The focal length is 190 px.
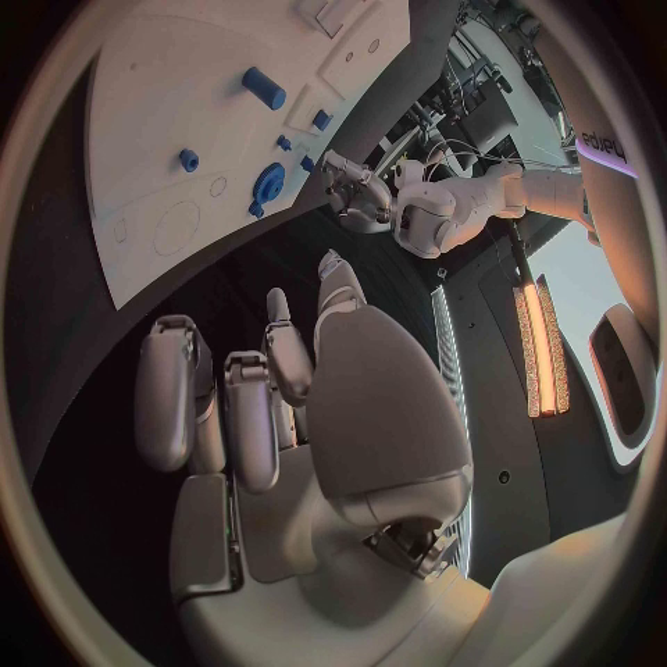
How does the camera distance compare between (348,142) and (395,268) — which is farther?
(395,268)

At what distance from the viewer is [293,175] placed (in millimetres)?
310

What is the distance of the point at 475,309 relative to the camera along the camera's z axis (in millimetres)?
1739

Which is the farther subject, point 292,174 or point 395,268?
point 395,268

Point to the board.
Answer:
(181, 113)

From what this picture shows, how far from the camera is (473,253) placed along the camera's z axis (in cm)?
221.3

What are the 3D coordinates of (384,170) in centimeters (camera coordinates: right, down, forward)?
(48.0, -112.1, 134.7)

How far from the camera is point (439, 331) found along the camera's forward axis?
206.1cm

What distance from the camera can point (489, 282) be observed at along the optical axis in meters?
1.732

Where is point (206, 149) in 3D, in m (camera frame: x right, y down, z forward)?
(-0.114, -0.137, 0.121)

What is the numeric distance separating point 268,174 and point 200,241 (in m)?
0.124

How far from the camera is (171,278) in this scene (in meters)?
0.220

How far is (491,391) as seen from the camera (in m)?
1.150

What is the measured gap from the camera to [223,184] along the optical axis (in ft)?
0.585

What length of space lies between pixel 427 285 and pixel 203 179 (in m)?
2.944

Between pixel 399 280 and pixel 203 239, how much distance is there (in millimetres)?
2017

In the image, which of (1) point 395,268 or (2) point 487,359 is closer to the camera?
(2) point 487,359

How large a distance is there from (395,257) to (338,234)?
1.056 meters
